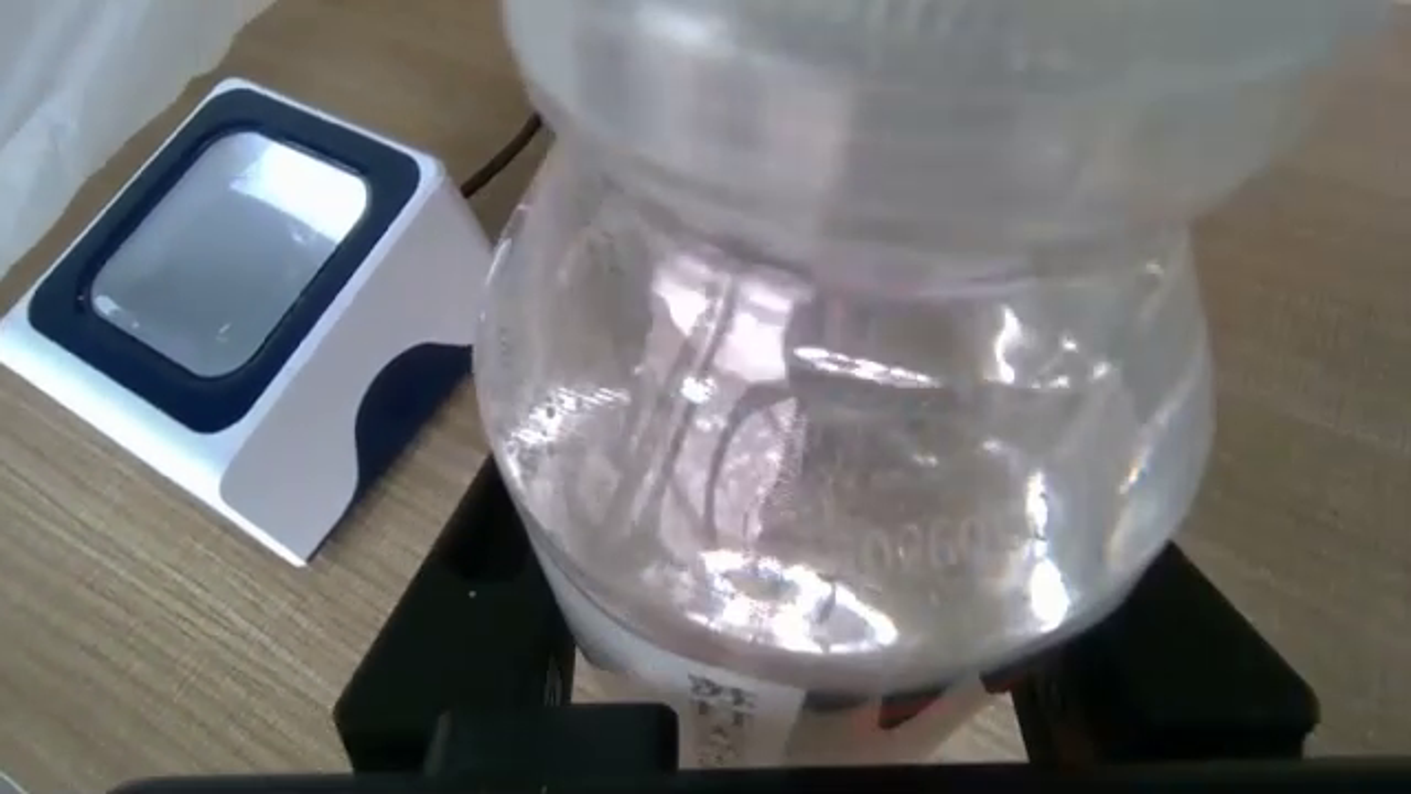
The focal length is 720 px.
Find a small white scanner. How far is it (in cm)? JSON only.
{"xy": [243, 323], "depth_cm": 17.7}
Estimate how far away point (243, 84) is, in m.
0.213
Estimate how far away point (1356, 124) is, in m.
0.244
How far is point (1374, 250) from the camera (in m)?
0.223
